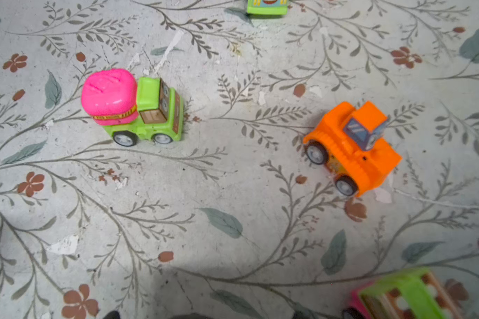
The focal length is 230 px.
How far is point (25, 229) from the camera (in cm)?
13.3
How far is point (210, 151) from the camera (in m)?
0.145
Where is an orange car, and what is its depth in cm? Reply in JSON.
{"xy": [345, 143], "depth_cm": 11.9}
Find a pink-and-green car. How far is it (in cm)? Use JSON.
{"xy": [138, 108], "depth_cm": 12.3}
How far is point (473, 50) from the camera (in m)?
0.162
